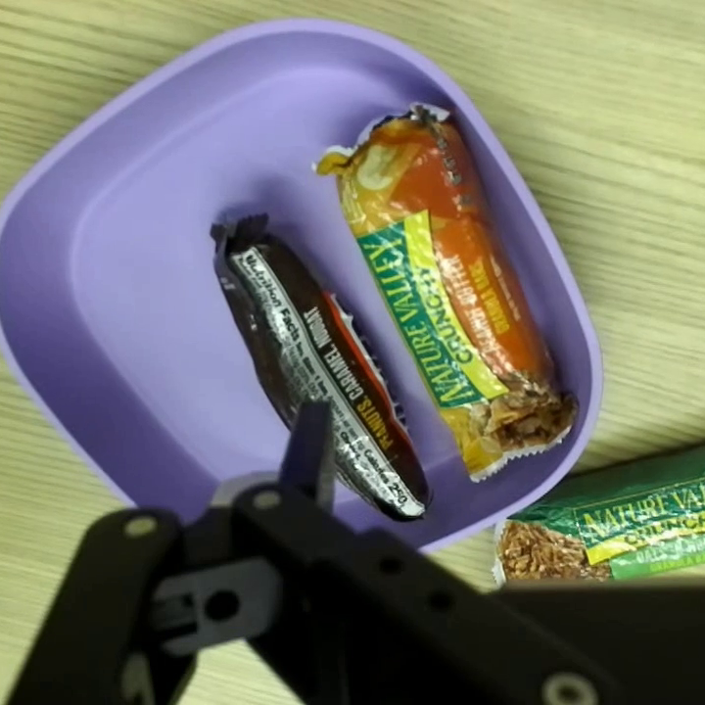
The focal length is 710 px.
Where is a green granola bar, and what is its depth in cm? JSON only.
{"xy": [659, 520], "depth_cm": 25.8}
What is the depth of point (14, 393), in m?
0.290
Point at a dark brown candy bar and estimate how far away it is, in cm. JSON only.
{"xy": [316, 363], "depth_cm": 23.9}
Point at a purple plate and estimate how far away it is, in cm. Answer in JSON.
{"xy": [130, 295], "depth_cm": 26.4}
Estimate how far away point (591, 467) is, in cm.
28.0
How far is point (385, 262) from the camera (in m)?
0.218
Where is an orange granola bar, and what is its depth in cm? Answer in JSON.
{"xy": [453, 285], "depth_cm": 21.6}
